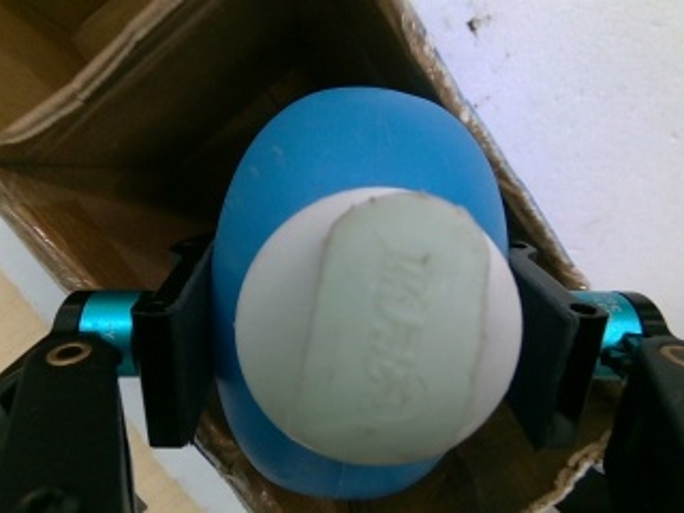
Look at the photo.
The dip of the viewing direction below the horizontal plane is 81°.
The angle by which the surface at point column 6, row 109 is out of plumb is 3°.
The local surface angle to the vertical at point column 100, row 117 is 6°.
